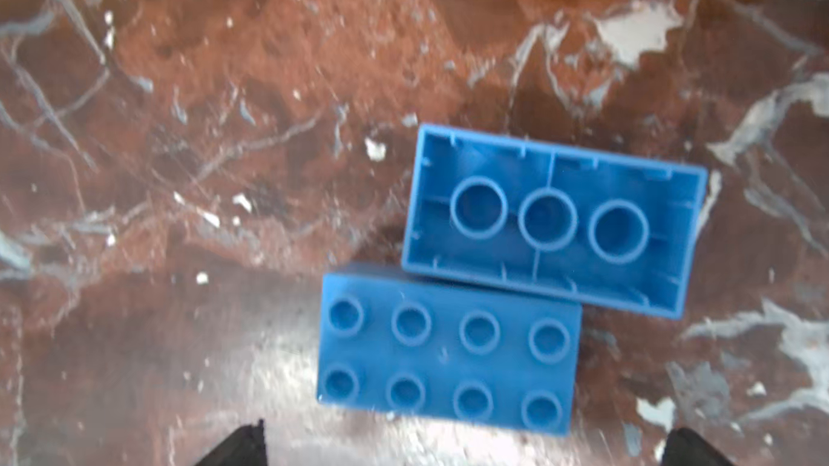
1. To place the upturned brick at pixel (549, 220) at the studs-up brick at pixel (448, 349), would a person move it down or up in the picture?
down
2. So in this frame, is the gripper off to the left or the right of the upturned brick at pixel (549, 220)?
left
